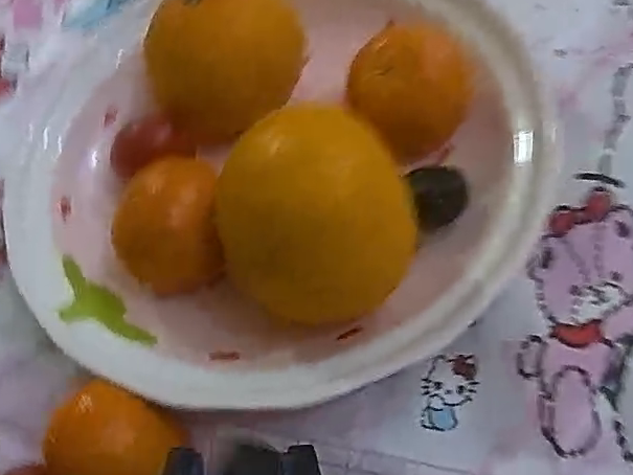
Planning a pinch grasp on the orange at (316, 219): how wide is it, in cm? about 5.5 centimetres
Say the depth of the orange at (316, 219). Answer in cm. about 16.4 centimetres
